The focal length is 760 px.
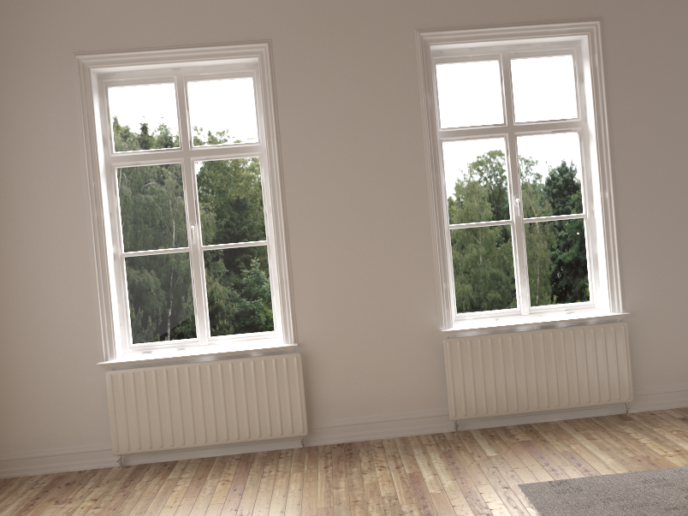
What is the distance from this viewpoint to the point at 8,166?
4820mm

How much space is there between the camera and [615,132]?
4919 mm

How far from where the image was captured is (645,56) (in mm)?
4907

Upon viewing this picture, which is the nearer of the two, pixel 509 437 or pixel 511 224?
pixel 509 437

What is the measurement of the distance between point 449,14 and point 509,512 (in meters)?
3.07

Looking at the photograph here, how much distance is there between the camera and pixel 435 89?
16.6 ft

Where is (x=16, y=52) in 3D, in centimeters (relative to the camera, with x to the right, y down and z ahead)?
(-204, -128, 480)

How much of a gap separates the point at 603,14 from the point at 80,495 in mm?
4365

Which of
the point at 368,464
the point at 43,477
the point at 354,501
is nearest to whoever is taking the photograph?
the point at 354,501

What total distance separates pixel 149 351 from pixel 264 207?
47.6 inches

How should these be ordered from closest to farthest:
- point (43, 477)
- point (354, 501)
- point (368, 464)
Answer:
point (354, 501), point (368, 464), point (43, 477)

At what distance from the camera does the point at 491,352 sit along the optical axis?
486 cm

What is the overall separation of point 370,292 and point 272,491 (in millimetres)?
1416

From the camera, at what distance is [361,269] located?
4900mm

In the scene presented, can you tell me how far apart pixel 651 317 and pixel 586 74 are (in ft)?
5.51

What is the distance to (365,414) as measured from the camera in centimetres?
493

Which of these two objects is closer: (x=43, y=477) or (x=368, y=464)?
(x=368, y=464)

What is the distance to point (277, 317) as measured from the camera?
5.07 m

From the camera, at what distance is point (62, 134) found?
4.82 m

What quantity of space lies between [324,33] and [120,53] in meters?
1.29

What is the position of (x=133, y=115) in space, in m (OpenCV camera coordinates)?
(-1.38, -0.93, 5.04)

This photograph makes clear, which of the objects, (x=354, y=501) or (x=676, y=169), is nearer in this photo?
(x=354, y=501)

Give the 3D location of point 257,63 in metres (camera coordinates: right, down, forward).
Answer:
(-0.57, -1.29, 5.03)
